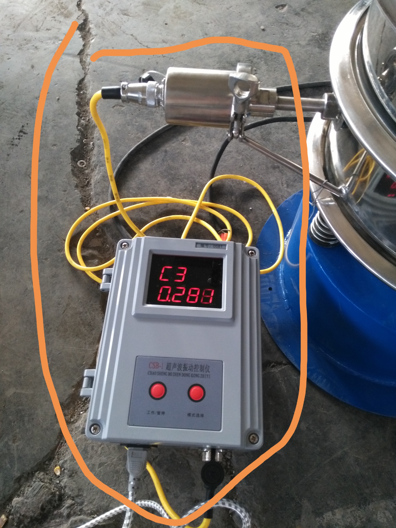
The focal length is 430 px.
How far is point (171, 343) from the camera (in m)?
0.572
